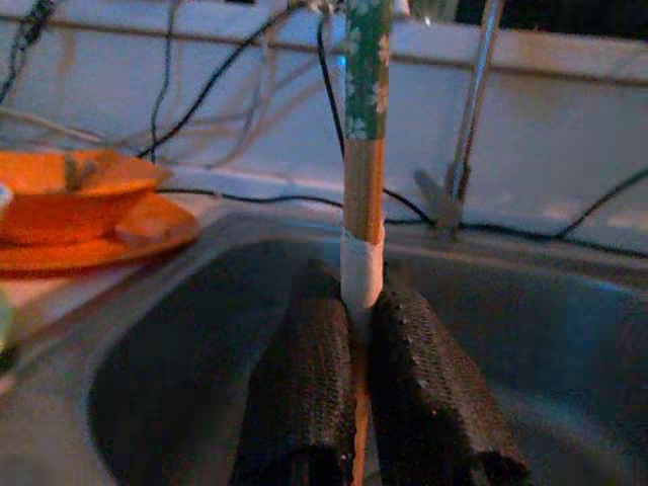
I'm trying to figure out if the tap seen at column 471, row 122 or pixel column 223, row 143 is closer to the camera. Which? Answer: The tap seen at column 471, row 122 is nearer.
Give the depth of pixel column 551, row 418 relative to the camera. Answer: I'd estimate 16.8 in.
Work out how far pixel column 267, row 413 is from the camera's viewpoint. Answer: I'd estimate 2.3 in.
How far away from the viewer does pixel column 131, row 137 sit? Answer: It's 20.6 in away.
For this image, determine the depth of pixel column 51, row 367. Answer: The depth is 7.5 in.
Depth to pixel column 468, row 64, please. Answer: Looks like 17.3 in.
